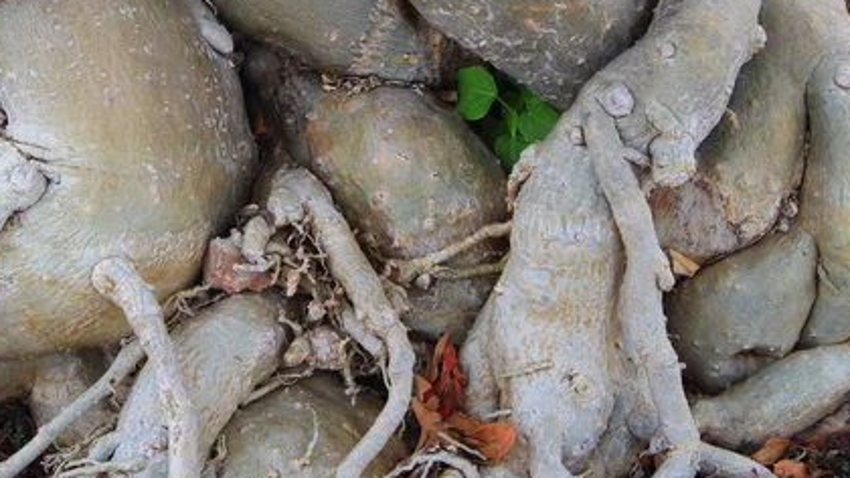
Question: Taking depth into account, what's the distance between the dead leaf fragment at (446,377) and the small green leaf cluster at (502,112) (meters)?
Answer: Approximately 0.149 meters.

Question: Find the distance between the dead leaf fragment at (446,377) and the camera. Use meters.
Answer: Maybe 0.984 meters.

